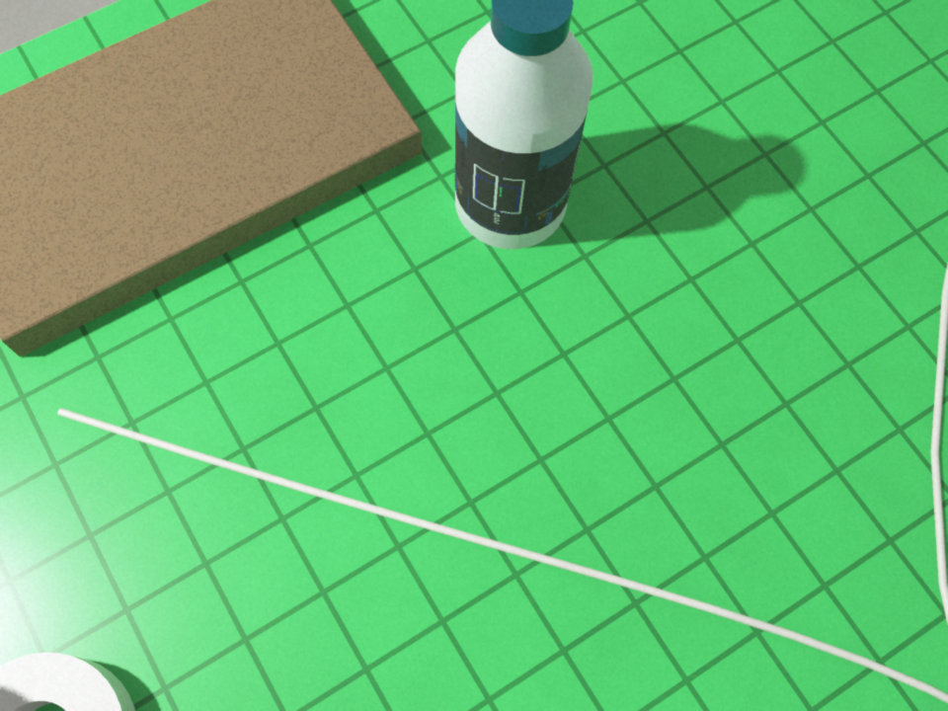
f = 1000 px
**Question:** I'm wondering how far the bottle at (519, 121) is from the spot at (231, 145). Reply in plain English.
**Answer:** The distance is about 16.3 cm.

**Question:** how far away is the bottle at (519, 121) from the camera in this shot
Reply in plain English.
**Answer:** 39.5 cm, roughly.

**Question:** What's the distance from my viewpoint to the spot at (931, 527)? Reply in plain English.
**Answer:** The depth is 44.7 cm.

